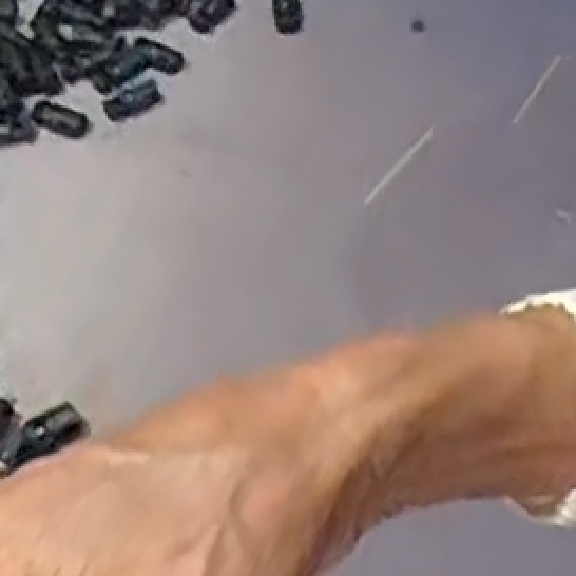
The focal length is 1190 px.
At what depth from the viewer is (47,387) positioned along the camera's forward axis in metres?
0.49

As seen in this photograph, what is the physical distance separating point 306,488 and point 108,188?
34.2 cm

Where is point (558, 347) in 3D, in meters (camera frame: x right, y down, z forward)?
(0.061, 0.013, 0.267)

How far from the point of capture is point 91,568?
22.7 centimetres

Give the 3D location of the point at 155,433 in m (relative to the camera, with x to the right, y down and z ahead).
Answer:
(-0.026, 0.028, 0.242)

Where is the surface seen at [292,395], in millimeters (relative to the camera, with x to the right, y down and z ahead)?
(1, 22, 246)

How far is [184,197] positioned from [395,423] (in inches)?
12.71

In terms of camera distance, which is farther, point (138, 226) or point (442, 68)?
point (442, 68)

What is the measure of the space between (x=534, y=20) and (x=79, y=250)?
302 mm

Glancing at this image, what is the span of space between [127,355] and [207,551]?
0.916ft

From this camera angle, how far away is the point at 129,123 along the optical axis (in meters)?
0.58

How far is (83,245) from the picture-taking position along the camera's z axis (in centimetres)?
53.6

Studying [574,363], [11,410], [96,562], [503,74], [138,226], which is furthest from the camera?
[503,74]

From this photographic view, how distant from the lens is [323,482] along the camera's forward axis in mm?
239

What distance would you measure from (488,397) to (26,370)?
27.7 cm

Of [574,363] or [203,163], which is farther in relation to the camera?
[203,163]

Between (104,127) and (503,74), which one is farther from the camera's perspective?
(503,74)

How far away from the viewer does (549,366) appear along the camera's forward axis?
0.27 meters

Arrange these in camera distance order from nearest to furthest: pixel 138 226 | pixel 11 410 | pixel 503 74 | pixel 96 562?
pixel 96 562 → pixel 11 410 → pixel 138 226 → pixel 503 74

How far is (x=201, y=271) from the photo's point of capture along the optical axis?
53.4 cm

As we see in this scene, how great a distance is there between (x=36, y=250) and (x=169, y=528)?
321 millimetres

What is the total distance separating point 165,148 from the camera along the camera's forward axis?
571 mm

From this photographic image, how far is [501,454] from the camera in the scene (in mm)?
276
